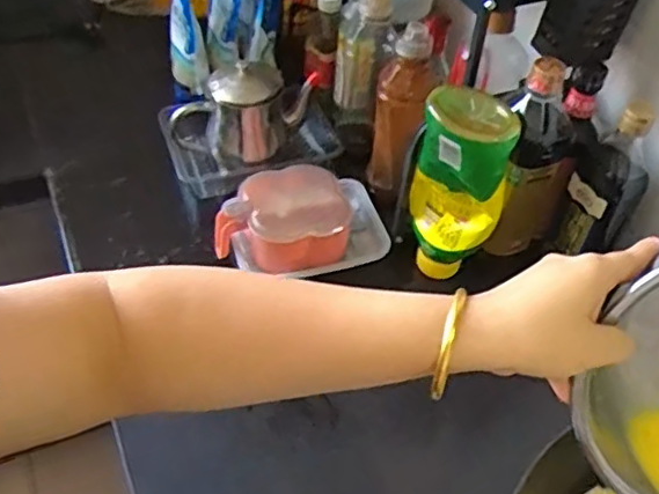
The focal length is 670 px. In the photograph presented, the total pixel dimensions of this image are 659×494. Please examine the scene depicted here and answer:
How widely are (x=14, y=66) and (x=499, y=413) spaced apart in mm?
927

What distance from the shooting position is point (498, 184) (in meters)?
0.673

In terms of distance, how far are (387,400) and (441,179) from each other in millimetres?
238

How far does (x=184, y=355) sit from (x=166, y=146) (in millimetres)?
628

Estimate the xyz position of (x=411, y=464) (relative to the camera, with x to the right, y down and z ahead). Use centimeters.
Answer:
(7.9, 20.9, 63.7)

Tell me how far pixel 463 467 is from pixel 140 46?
2.778 feet

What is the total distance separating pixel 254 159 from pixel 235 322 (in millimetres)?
600

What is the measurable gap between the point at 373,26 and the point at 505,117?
0.941 feet

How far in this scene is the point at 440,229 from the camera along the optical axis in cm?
75.7

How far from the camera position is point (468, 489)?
61.4cm

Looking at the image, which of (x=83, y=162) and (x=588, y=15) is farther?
(x=83, y=162)

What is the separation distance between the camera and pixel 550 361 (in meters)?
0.344

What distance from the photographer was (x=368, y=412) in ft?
2.187

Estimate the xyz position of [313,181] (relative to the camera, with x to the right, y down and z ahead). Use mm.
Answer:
(-19, -79, 820)

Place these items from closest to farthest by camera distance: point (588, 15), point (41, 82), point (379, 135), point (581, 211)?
point (588, 15) < point (581, 211) < point (379, 135) < point (41, 82)

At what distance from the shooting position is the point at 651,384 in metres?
0.452

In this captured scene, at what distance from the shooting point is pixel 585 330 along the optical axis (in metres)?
0.345

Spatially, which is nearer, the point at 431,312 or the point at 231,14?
the point at 431,312

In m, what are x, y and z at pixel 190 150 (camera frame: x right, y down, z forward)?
(-0.187, -0.129, 0.927)

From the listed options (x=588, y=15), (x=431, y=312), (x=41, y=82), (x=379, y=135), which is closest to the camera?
(x=431, y=312)

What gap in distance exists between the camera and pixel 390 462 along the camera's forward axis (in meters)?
0.642

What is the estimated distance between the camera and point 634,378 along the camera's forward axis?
0.453 metres

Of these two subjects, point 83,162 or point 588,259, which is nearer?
point 588,259
